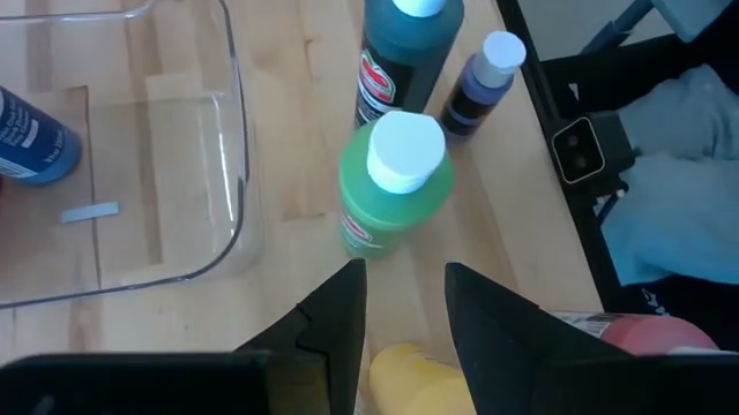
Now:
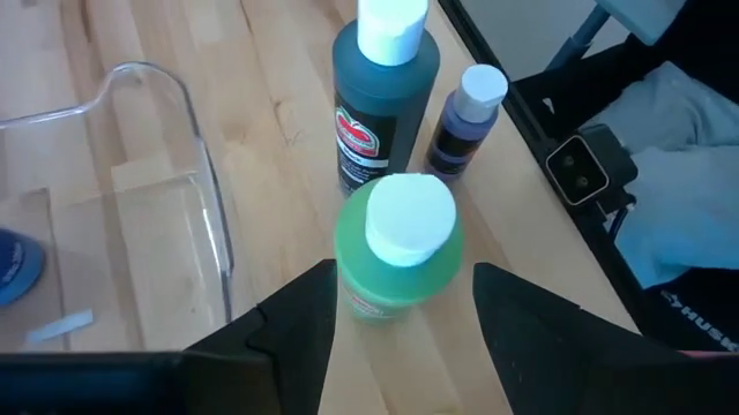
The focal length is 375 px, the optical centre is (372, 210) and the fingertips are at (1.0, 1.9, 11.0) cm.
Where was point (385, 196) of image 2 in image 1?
[387, 128]
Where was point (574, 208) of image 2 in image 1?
[569, 186]
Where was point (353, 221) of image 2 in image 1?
[358, 150]
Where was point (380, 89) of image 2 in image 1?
[404, 38]
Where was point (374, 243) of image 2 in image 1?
[374, 168]
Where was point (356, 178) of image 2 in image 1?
[369, 120]
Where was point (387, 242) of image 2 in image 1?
[384, 168]
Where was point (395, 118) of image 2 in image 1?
[413, 68]
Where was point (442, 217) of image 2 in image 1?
[433, 150]
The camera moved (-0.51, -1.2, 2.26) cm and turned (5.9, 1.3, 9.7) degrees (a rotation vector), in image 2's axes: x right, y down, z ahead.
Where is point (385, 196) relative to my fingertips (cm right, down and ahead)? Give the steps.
In image 1: (387, 128)
Lens distortion: small
Without the rotation = (387, 128) rotated by (-5.9, -1.3, -9.7) degrees = (368, 167)
Parallax in y = 167 - 196 = -29 px
Pixels from centre = 167 - 210 = -43 px
Depth = (focal length · move down - pixels from centre · move ahead) / parallax = (375 · (-1.2) - (-43) · 2.26) / (-29) = (-450 - (-97.18)) / (-29) = -352.82 / (-29) = 12.2 cm
Right of the camera = (x - centre x) · depth / focal length = (385 - 372) · 12.2 / 375 = 0.4 cm
Down from the camera = (y - centre y) · depth / focal length = (196 - 210) · 12.2 / 375 = -0.5 cm
Offset = (right, down, depth) - fingertips = (0.4, -0.5, 12.2) - (1.0, 1.9, 11.0) = (-0.6, -2.4, 1.2) cm
Is that point where the fingertips would close? no
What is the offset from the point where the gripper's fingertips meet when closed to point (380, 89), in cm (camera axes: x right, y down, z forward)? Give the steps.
In image 1: (404, 38)
Lens distortion: small
Without the rotation = (404, 38) rotated by (-5.9, -1.3, -9.7) degrees = (369, 81)
Parallax in x = 369 - 380 = -11 px
Pixels from centre = 369 - 372 = -3 px
Depth = (focal length · move right - pixels from centre · move ahead) / parallax = (375 · (-0.51) - (-3) · 2.26) / (-11) = (-191.25 - (-6.78)) / (-11) = -184.47 / (-11) = 16.8 cm
Right of the camera = (x - centre x) · depth / focal length = (380 - 372) · 16.8 / 375 = 0.4 cm
Down from the camera = (y - centre y) · depth / focal length = (89 - 210) · 16.8 / 375 = -5.4 cm
Offset = (right, down, depth) - fingertips = (0.4, -5.4, 16.8) - (1.0, 1.9, 11.0) = (-0.6, -7.3, 5.8) cm
Is that point where the fingertips would close? no
